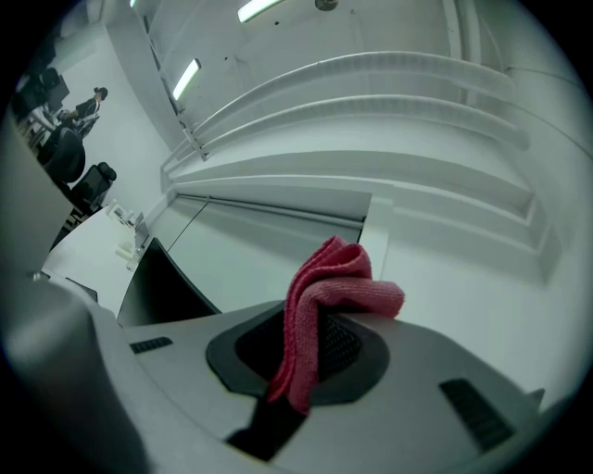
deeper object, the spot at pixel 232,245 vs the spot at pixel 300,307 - the spot at pixel 232,245
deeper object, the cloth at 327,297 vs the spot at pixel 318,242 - the spot at pixel 318,242
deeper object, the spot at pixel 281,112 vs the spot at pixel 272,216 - the spot at pixel 272,216
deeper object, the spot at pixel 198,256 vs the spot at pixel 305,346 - the spot at pixel 198,256
